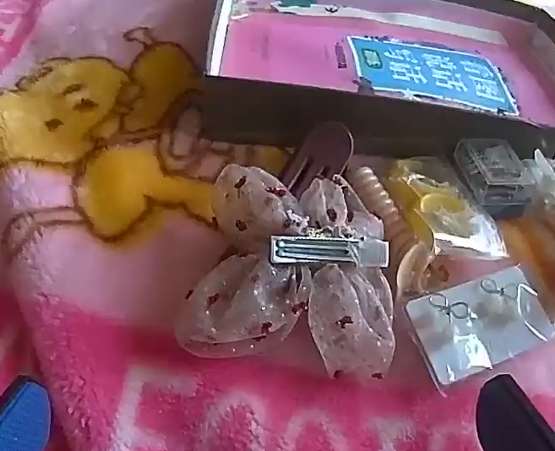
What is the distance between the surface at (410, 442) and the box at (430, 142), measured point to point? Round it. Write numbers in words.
Seventeen centimetres.
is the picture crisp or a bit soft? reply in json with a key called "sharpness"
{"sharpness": "a bit soft"}
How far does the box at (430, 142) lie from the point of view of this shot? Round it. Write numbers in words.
Twenty-eight centimetres.
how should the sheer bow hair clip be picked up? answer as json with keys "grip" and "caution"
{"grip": "hold it gently by the metal clip in the middle", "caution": "don't snag or crush the thin fabric loops"}
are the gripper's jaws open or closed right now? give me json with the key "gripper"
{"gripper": "open"}
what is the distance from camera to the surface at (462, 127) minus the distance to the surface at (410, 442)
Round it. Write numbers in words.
Nine centimetres.
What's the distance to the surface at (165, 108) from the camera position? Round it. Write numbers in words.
Thirty centimetres.
